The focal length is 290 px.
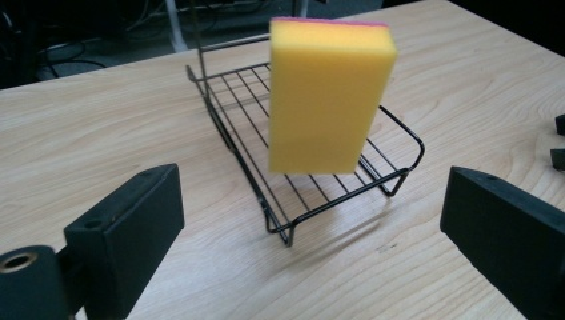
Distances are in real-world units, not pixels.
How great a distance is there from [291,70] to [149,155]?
18.2cm

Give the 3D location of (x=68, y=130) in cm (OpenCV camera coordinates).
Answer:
(-21.9, -3.1, 29.4)

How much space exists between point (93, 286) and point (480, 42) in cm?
59.8

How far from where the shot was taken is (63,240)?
0.222 metres

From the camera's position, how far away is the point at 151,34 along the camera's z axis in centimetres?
167.3

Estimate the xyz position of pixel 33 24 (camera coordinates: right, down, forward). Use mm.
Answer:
(-1192, -650, 1378)

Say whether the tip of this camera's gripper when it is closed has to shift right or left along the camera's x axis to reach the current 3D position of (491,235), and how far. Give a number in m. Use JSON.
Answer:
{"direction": "right", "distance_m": 0.044}

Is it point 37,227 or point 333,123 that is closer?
point 333,123

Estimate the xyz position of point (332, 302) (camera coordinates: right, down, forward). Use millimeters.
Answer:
(36, 102, 207)

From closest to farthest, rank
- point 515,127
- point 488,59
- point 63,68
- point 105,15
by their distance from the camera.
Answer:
point 515,127 → point 488,59 → point 105,15 → point 63,68

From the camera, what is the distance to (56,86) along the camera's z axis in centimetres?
33.6

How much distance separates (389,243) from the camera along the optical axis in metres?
0.238

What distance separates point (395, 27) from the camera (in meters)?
0.490

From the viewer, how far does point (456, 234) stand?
8.5cm

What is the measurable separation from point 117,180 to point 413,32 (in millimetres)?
489

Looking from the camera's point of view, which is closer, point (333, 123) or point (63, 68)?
point (333, 123)

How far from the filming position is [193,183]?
26.3 centimetres

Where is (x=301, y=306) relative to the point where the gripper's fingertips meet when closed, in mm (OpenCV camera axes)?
(4, 96, 90)

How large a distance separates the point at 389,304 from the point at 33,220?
0.283 metres

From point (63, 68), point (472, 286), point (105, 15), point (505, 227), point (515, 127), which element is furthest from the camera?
point (63, 68)

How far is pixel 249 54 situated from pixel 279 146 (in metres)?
0.243

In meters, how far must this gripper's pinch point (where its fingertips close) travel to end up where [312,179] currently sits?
0.162

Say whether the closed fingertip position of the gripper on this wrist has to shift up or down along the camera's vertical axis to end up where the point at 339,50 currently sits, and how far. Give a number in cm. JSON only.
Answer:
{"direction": "up", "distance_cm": 6.7}

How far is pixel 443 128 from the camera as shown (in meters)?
0.331

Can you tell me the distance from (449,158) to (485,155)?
0.139 feet

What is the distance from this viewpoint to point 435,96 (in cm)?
37.1

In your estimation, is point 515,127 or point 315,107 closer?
point 315,107
